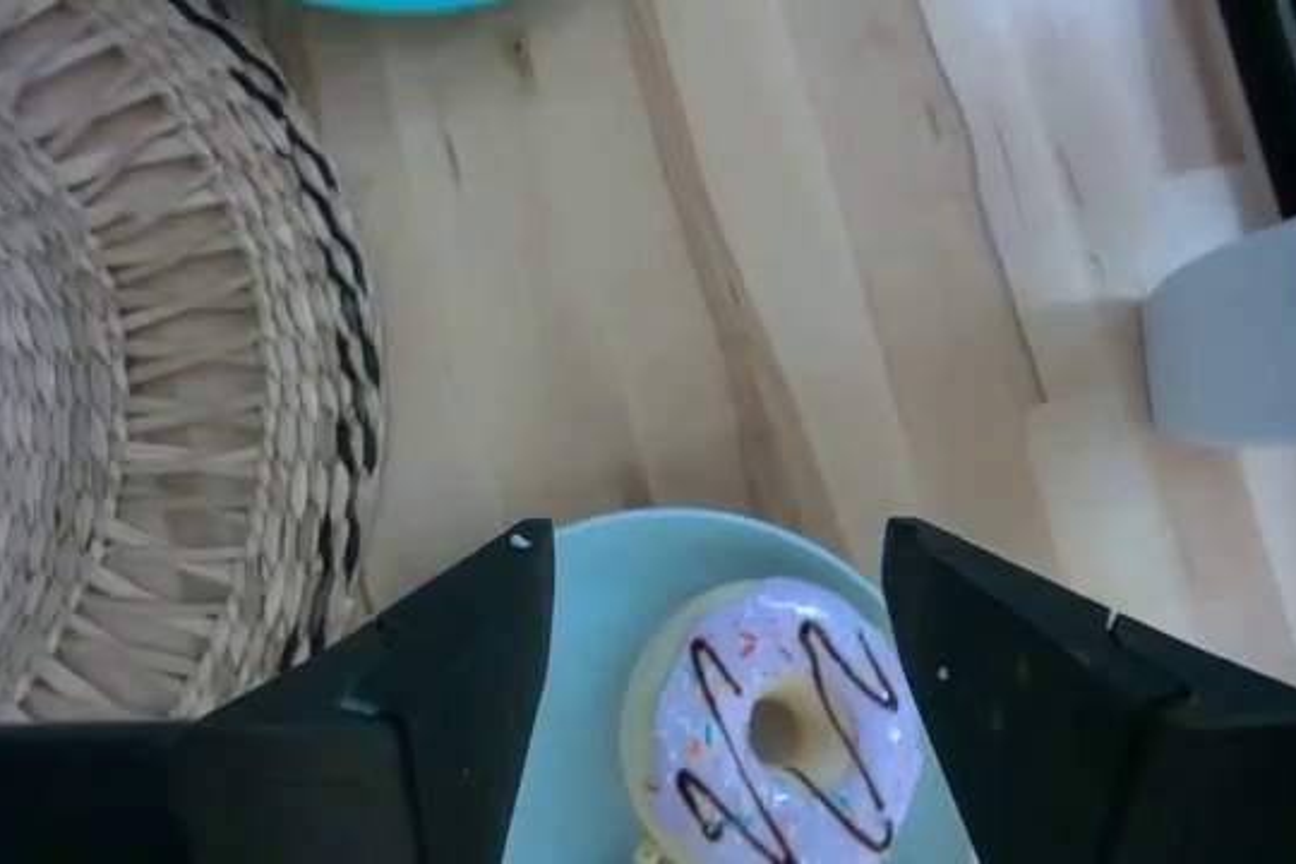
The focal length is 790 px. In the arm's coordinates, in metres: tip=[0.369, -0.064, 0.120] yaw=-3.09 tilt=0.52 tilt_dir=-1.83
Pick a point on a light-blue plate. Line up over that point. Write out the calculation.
Light-blue plate: at (596, 610)
Spot straight below the gripper: (630, 547)
Offset right in the image ≈ -0.008 m
Offset up in the image ≈ -0.019 m
Image right, in the arm's axes = (cos(yaw), sin(yaw)) = (cos(-3.09), sin(-3.09)) = (-0.999, -0.052)
Image up, in the arm's axes = (-sin(yaw), cos(yaw)) = (0.052, -0.999)
Move = offset right × image right + offset up × image up = -0.008 × (-0.999, -0.052) + (-0.019) × (0.052, -0.999) = (0.007, 0.019) m
Target = tip + move = (0.369, -0.064) + (0.007, 0.019) = (0.376, -0.045) m
Distance to move = √(0.007² + 0.019²) = 0.02025 m
Lined up before moving (within 0.02 m)? 0.02025 ≥ 0.02, so no
